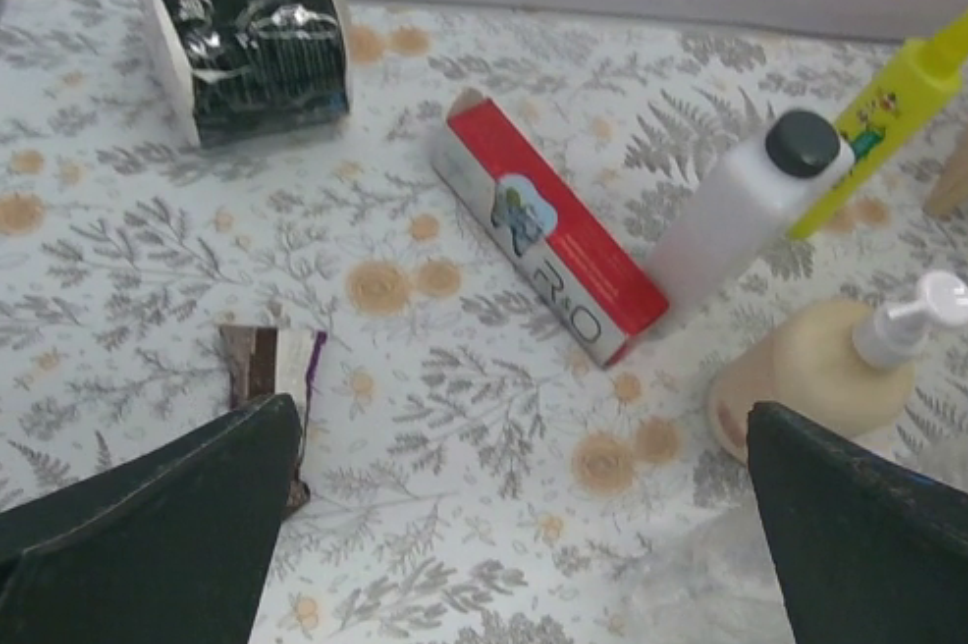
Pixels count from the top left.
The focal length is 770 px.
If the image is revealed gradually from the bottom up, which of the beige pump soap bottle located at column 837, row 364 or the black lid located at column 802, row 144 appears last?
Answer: the black lid
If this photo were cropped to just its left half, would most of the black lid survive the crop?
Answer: no
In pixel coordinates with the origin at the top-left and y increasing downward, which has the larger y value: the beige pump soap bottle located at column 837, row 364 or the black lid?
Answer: the beige pump soap bottle
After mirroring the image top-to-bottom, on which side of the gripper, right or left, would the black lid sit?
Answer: right
